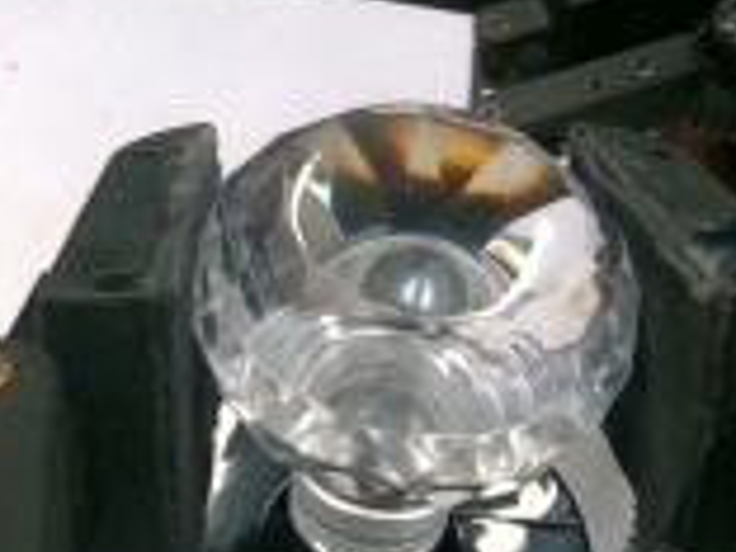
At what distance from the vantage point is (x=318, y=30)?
0.480 metres

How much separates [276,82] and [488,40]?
230mm

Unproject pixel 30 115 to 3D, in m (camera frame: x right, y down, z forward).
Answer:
(-0.135, -0.064, 0.405)

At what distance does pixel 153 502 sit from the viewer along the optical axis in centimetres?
8.3

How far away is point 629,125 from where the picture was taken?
0.214m

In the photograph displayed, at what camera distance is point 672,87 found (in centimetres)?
21.2

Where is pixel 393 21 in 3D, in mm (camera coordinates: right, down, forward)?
(12, -123, 495)

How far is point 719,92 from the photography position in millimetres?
214

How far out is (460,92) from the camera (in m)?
0.449

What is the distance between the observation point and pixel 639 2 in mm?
221

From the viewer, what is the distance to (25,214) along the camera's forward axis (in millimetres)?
357

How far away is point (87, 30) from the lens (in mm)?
463

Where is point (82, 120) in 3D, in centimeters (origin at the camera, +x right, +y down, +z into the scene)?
(-11.4, -6.2, 40.6)
